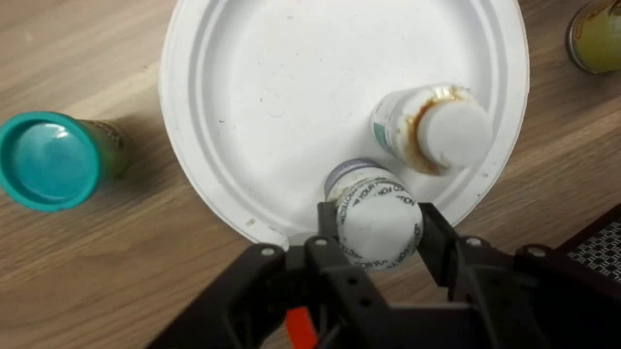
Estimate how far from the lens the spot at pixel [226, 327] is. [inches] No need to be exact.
I'd estimate 3 inches.
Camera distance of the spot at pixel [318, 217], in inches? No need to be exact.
It's about 6 inches away.
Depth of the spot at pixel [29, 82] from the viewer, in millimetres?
219 millimetres or so.
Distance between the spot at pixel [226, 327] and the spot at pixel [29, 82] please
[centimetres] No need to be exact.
approx 22 centimetres
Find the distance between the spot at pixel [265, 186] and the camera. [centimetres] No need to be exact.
24 centimetres or so.
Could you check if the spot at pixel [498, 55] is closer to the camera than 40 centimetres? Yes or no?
Yes.
